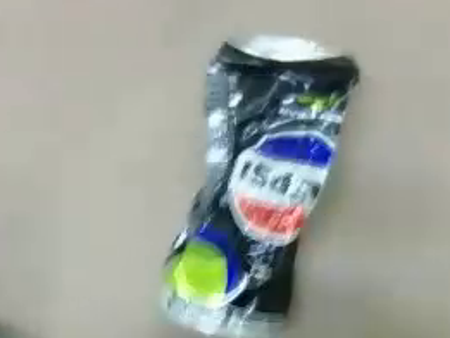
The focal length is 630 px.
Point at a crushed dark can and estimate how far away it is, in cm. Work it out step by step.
Pixel: (278, 88)
Edge pixels: (206, 333), (293, 39)
Size in pixels = √((293 - 206)² + (333 - 39)²) = 307 px
Actual size ≈ 13.0 cm
Depth = focal length × actual size / size in pixels = 630 × 13.0 / 307 = 26.7 cm
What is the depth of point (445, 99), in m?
0.29
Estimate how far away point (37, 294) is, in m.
0.32
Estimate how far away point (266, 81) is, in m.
0.26
